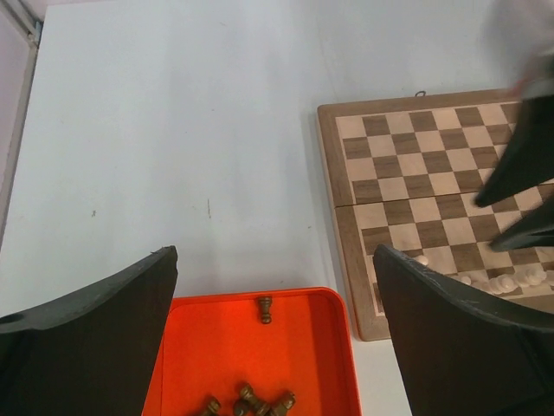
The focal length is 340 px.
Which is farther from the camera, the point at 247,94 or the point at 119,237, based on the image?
the point at 247,94

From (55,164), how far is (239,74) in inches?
10.67

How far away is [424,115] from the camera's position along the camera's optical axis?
0.429 m

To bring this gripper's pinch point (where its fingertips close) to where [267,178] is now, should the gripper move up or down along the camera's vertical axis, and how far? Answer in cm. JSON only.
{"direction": "up", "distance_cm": 5.8}

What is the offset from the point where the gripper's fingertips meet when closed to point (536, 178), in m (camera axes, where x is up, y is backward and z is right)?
(0.040, -0.081, 0.179)

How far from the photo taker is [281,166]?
429 millimetres

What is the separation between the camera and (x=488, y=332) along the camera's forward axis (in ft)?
0.229

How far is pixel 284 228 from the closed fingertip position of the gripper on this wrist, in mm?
249

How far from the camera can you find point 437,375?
0.093 m

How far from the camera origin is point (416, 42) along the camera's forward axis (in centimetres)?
50.8

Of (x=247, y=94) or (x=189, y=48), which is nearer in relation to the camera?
(x=247, y=94)

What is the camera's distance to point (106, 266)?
1.253 feet

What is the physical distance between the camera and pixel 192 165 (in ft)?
1.407

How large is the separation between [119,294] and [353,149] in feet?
1.166

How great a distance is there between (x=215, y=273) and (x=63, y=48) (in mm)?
417

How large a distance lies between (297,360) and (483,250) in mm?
231

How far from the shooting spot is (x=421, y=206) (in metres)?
0.381

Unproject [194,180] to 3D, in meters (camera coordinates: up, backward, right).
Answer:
(0.037, -0.421, -0.107)

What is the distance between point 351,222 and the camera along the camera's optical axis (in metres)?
0.375

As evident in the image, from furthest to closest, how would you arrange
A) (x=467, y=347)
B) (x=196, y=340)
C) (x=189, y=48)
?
1. (x=189, y=48)
2. (x=196, y=340)
3. (x=467, y=347)

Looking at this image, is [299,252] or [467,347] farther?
[299,252]

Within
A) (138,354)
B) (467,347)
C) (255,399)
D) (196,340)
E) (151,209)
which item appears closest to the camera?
(467,347)

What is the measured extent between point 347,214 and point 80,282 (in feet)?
1.010

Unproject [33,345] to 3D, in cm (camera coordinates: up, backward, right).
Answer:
(-2.5, -6.3, -4.7)

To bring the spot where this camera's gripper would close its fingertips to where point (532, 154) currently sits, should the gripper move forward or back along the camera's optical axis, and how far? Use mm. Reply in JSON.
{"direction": "forward", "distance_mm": 61}

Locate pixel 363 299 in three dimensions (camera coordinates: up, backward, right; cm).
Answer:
(-9.0, -34.4, 8.5)

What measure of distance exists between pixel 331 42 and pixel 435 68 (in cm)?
15.8
